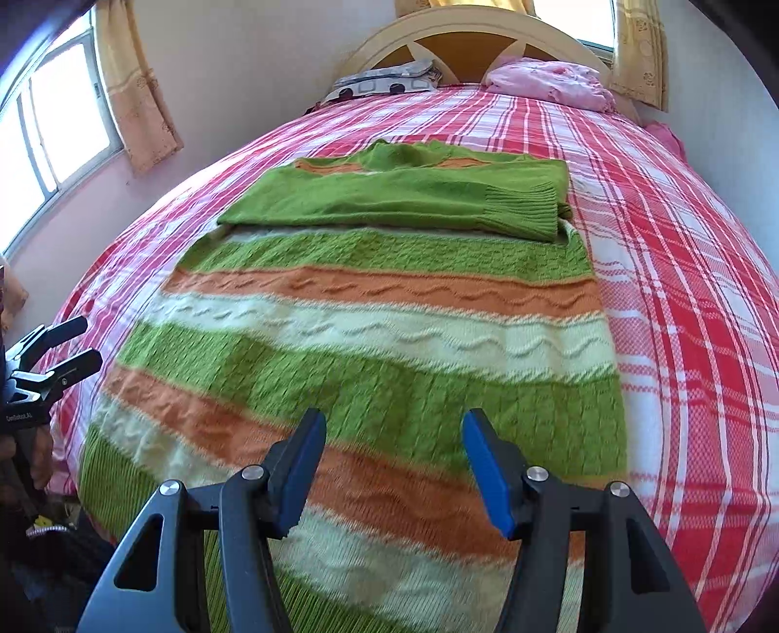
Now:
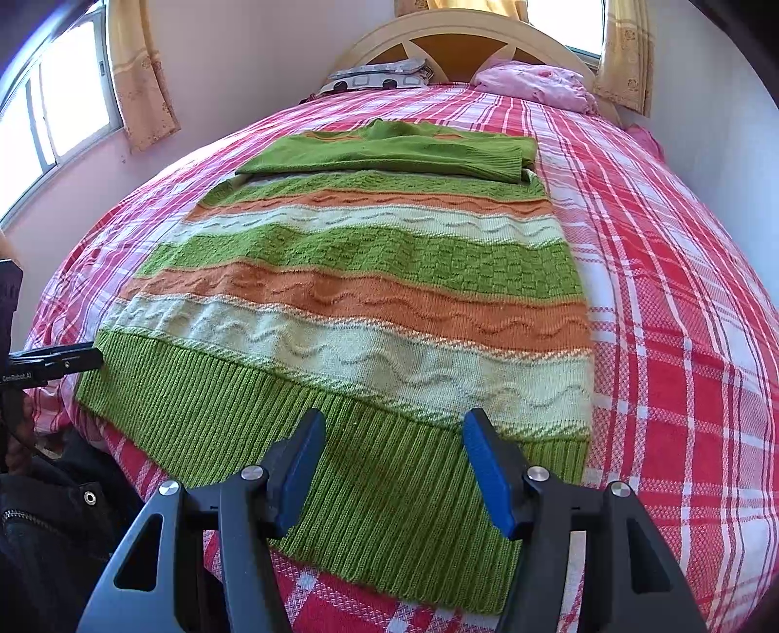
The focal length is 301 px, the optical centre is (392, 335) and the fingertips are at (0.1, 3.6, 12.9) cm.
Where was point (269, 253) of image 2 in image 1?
[234, 389]
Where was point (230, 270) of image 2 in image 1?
[194, 408]
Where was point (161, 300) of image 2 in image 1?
[137, 417]
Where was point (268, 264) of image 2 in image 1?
[234, 405]
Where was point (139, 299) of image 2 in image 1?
[118, 405]
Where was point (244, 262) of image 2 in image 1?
[207, 399]
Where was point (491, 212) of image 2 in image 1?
[520, 312]
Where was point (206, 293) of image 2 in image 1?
[177, 426]
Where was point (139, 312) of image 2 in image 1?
[120, 426]
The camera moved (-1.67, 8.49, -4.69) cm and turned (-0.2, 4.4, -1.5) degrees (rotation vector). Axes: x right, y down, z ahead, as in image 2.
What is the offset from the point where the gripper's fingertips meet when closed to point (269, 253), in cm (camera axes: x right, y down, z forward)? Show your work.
Same point in image 1: (234, 389)
Lens distortion: too large to triangulate
Depth ≈ 19.4 cm
Right of the camera ≈ -8.7 cm
Down from the camera ≈ -5.8 cm
Offset = (right, down, depth) − fingertips = (-8.7, -5.8, 19.4) − (0.1, 3.6, 12.9) = (-8.8, -9.4, 6.5) cm
Between the fingers? no
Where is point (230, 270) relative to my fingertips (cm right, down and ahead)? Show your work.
Same point in image 1: (194, 408)
Lens distortion: too large to triangulate
Depth ≈ 18.5 cm
Right of the camera ≈ -11.3 cm
Down from the camera ≈ -4.5 cm
Offset = (right, down, depth) − fingertips = (-11.3, -4.5, 18.5) − (0.1, 3.6, 12.9) = (-11.4, -8.1, 5.6) cm
Between the fingers? no
